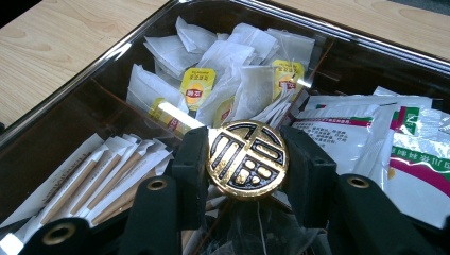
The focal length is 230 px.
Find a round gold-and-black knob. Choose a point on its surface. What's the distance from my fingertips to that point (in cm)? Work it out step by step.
Where the fingertips would meet: at (242, 140), depth ≈ 11.2 cm
Round gold-and-black knob: at (246, 159), depth ≈ 8.9 cm
Ahead = object depth − fingertip depth = 8.9 − 11.2 = -2.3 cm
Right of the fingertips ≈ 0.0 cm
Down from the fingertips ≈ 0.6 cm
Straight-line distance = √(ahead² + right² + down²) = √((-2.3)² + 0.0² + 0.6²) = 2.4 cm
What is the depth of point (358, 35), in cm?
15.4
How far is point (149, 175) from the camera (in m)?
0.138
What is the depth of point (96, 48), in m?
0.257
